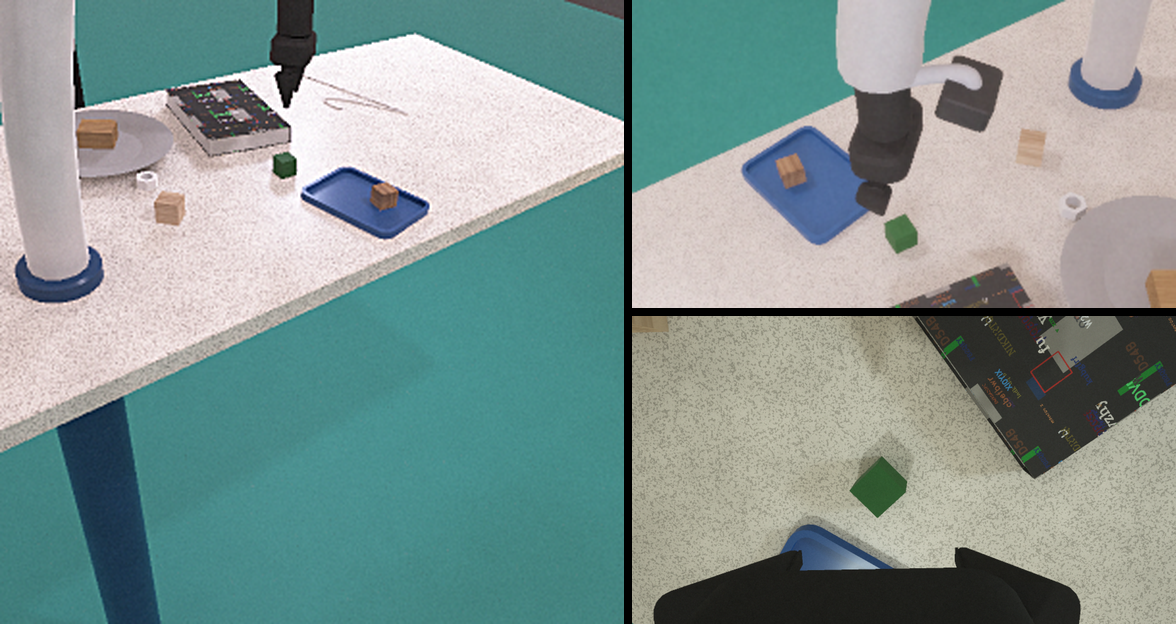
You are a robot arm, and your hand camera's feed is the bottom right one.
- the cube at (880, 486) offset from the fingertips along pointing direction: 3.1 in.
